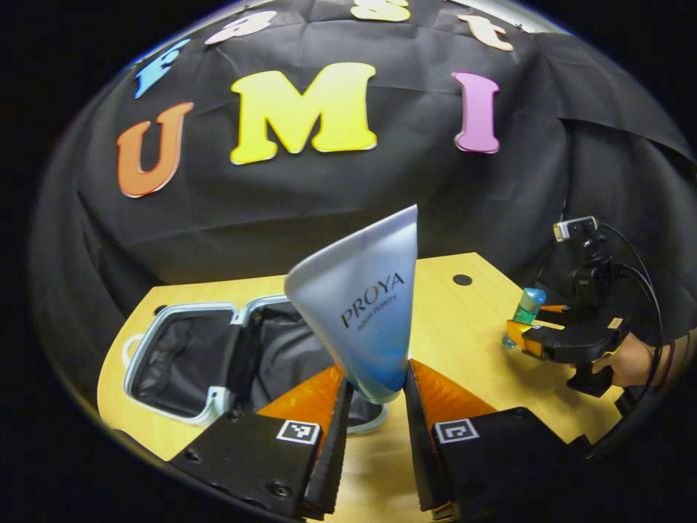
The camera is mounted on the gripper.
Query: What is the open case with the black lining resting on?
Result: The wooden table
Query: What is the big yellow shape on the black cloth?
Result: It is a letter M.
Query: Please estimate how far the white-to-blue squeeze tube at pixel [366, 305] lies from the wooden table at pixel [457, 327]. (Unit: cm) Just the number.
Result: 39.5
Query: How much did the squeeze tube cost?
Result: Can't tell from the photo
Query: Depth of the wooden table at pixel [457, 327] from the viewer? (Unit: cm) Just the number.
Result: 39.4
